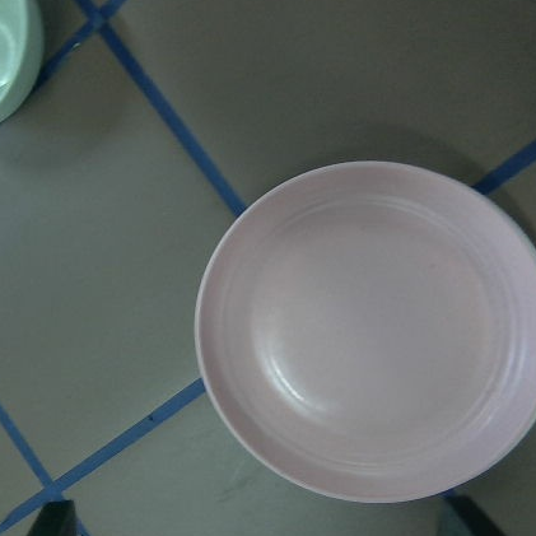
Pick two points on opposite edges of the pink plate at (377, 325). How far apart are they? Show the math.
True size ≈ 20.2 cm
Edges: (376, 162), (376, 500)
Size in pixels = 500 - 162 = 338 px
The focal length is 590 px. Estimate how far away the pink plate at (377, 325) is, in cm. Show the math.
Depth = focal length × true size / size in pixels = 590 × 20.2 / 338 = 35.3 cm
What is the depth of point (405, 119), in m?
0.350
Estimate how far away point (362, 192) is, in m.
0.346
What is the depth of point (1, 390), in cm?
45.5
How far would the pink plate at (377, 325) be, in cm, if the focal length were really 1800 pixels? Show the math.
Depth = focal length × true size / size in pixels = 1800 × 20.2 / 338 = 107.6 cm
